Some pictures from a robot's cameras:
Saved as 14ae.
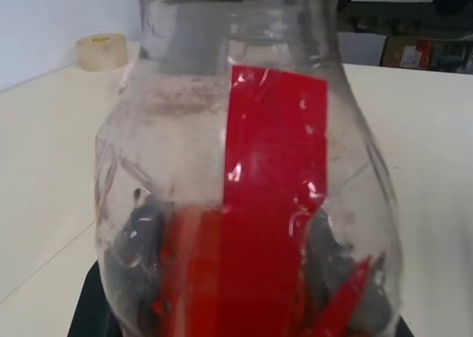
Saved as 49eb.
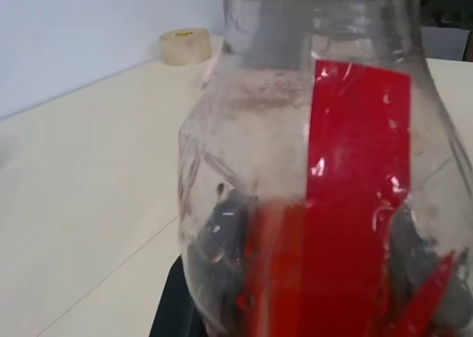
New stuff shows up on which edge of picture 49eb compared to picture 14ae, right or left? Left
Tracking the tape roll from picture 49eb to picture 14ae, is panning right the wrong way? Yes
